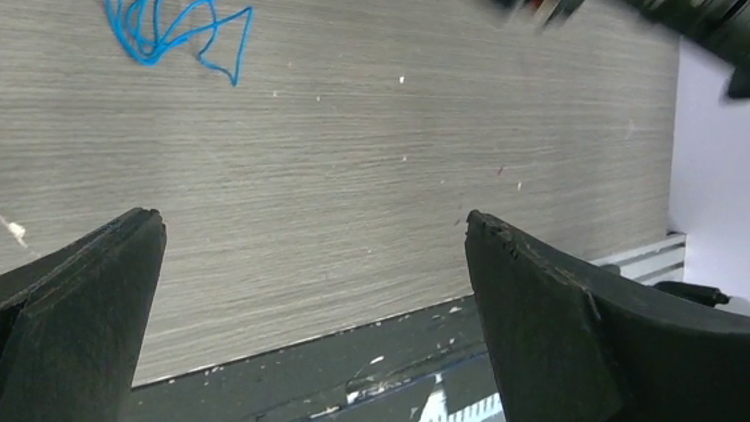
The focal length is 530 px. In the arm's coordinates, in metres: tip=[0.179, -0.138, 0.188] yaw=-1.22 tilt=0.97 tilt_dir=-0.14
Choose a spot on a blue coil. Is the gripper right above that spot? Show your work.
Blue coil: at (144, 45)
Going straight down, the gripper lands at: (136, 177)
Error right in the image ≈ 0.005 m
Error up in the image ≈ 0.073 m
Image right, in the arm's axes = (cos(yaw), sin(yaw)) = (cos(-1.22), sin(-1.22)) = (0.344, -0.939)
Image up, in the arm's axes = (-sin(yaw), cos(yaw)) = (0.939, 0.344)
Move = error right × image right + error up × image up = 0.005 × (0.344, -0.939) + 0.073 × (0.939, 0.344) = (0.070, 0.020) m
Goal = tip + move = (0.179, -0.138) + (0.070, 0.020) = (0.249, -0.118) m
Distance to move = √(0.070² + 0.020²) = 0.073 m
Lined up (within 0.02 m)? 0.073 ≥ 0.02, so no
